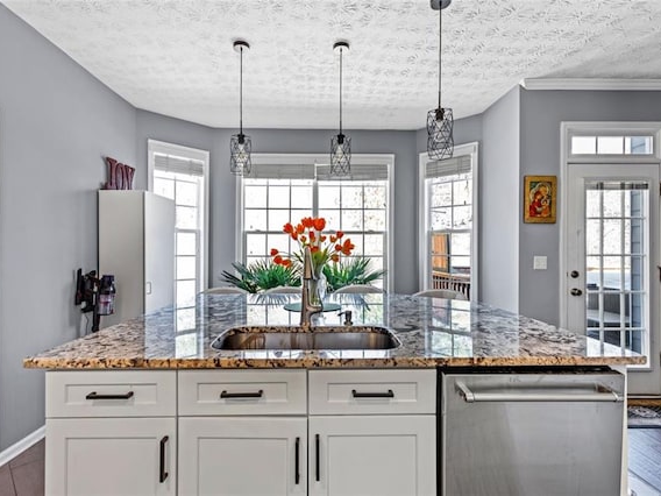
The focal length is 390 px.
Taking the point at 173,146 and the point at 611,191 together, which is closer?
the point at 611,191

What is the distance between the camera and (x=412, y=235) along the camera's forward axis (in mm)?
4706

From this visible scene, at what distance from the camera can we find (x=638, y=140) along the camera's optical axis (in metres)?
3.43

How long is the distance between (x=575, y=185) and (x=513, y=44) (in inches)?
53.4

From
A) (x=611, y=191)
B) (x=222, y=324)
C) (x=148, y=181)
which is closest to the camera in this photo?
(x=222, y=324)

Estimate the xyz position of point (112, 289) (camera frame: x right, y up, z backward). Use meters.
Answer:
(-1.75, -0.33, -3.09)

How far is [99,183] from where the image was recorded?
11.0 feet

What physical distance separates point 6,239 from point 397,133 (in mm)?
3881

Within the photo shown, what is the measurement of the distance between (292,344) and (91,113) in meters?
2.82

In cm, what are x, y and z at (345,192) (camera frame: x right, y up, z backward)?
(18, 67, -473)

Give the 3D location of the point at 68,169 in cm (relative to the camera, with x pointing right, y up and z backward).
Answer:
(-198, 59, -290)

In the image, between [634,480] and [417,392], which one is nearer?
[417,392]

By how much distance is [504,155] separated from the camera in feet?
12.1

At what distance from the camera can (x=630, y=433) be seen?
2.72m

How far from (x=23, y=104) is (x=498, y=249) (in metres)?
3.95

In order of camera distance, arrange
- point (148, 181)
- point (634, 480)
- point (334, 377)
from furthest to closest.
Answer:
point (148, 181)
point (634, 480)
point (334, 377)

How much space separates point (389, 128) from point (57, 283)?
3.65 m

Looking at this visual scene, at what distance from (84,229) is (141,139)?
53.8 inches

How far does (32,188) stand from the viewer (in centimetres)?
251

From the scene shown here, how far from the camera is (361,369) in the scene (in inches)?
50.4

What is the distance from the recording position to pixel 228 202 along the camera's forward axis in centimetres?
458

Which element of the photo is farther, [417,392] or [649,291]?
[649,291]

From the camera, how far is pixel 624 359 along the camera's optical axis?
1.27 meters
